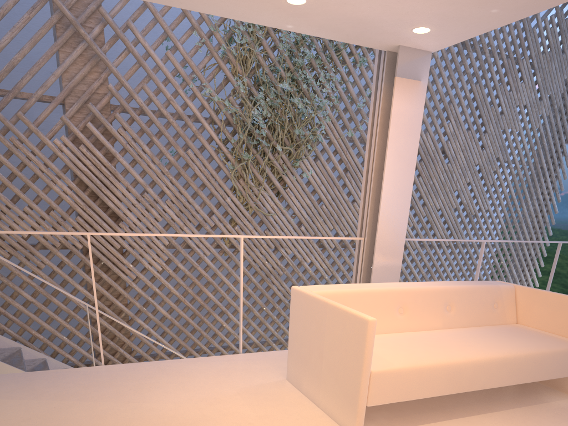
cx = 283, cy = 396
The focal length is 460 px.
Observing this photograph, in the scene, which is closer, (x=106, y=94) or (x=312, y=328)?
(x=312, y=328)

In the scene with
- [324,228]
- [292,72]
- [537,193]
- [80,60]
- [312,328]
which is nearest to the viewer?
[312,328]

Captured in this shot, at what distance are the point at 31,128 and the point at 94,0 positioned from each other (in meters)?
0.76

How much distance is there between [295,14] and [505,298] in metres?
1.24

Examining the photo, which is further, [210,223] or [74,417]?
[210,223]

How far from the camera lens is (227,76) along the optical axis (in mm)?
2857

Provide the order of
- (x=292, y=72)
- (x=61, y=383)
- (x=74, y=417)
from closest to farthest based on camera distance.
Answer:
(x=74, y=417), (x=61, y=383), (x=292, y=72)

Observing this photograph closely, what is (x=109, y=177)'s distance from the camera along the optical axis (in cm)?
273

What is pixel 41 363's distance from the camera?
2.80 metres

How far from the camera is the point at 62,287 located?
2867 mm

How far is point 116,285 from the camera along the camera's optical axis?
9.74ft

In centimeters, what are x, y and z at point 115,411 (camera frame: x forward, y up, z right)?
(140, -5, -52)

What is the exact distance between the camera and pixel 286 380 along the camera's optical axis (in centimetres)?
172

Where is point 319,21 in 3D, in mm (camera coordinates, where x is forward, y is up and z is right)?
(1494, 1228, 115)

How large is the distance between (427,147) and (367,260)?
2411 millimetres

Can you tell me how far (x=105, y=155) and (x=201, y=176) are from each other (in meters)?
0.58

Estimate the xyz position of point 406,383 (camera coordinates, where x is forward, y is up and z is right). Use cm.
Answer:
(131, 4, 35)

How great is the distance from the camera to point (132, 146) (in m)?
2.73

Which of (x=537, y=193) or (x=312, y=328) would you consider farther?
(x=537, y=193)

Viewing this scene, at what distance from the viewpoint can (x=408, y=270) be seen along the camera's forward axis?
5.67 m

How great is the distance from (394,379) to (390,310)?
432 mm

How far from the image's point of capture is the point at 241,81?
111 inches

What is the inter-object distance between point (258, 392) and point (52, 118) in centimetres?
358
